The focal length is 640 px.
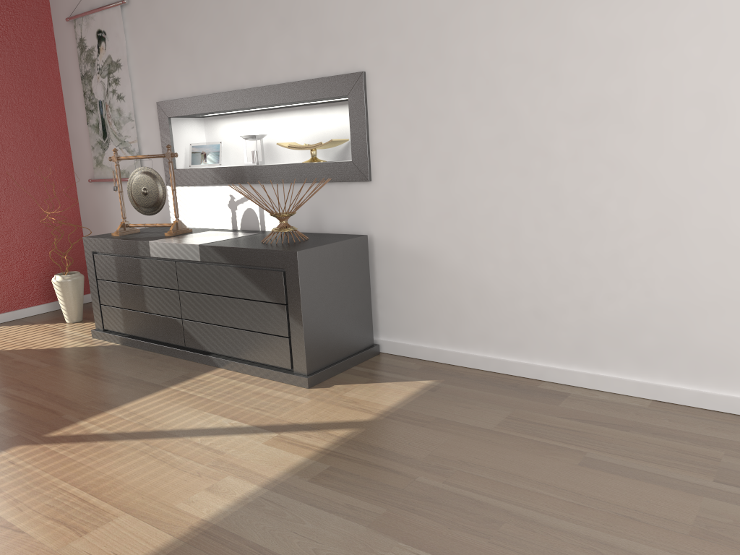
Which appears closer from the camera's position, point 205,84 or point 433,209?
point 433,209

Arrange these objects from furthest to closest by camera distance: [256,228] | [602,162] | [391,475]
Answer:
[256,228] → [602,162] → [391,475]

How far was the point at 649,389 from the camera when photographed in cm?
248

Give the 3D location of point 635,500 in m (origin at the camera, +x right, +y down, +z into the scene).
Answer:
(0.75, 0.63, 1.81)

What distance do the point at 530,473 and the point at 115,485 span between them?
1.32 m

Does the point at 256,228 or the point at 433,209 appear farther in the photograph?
the point at 256,228

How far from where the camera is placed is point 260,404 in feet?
8.74

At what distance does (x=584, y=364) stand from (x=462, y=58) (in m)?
1.37

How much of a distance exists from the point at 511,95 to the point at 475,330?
3.40ft

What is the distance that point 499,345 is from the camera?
113 inches

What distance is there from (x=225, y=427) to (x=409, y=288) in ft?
3.64

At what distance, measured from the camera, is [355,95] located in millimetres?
3039

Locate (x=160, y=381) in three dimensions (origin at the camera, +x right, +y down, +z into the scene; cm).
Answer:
(-98, 49, 300)

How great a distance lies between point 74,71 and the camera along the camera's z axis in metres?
4.44

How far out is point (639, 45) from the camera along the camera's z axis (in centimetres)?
229

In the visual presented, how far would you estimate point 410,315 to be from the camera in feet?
10.2

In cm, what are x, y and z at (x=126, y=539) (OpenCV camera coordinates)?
(-67, 72, 176)

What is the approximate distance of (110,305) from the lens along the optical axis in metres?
3.68

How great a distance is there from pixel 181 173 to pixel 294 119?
820 millimetres

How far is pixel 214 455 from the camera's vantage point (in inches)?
87.7

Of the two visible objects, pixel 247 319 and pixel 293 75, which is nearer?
pixel 247 319

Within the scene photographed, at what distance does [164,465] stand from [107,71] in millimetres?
2998

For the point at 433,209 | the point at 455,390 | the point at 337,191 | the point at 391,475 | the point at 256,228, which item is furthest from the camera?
the point at 256,228
